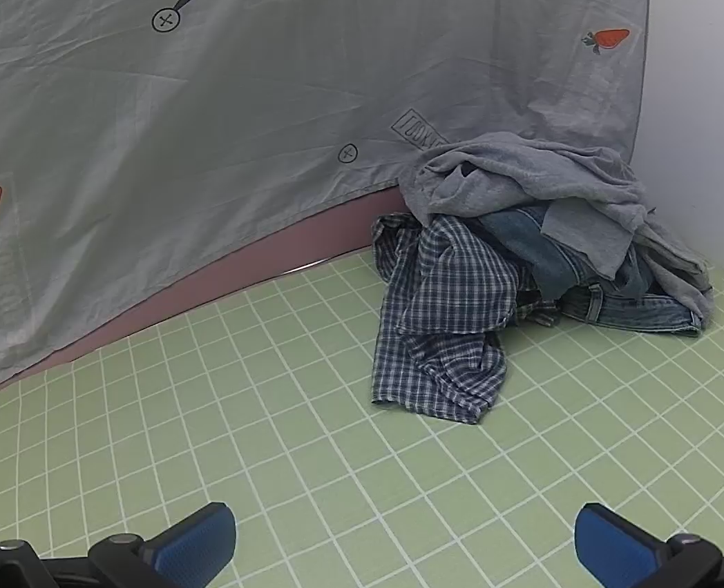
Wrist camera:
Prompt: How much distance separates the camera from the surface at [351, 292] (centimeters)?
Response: 61.2 centimeters

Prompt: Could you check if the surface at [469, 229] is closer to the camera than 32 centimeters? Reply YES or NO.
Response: NO

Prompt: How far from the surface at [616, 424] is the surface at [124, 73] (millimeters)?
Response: 582 millimeters

